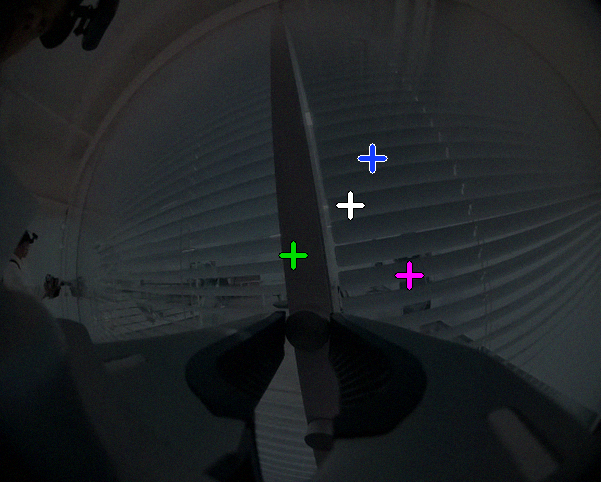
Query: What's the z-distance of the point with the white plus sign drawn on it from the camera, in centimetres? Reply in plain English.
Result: The depth is 13.9 centimetres.
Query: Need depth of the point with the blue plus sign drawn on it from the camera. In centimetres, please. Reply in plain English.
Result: Estimated at 14.0 centimetres.
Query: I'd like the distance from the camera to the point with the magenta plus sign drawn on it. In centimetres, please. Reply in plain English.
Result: It's about 12.1 centimetres away.
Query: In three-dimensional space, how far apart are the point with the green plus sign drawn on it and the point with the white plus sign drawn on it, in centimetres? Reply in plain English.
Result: Approximately 6.8 centimetres.
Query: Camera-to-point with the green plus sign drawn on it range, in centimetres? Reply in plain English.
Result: Depth: 11.5 centimetres.
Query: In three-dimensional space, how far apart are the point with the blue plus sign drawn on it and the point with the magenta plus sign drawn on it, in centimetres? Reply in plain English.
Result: The distance is about 11.4 centimetres.
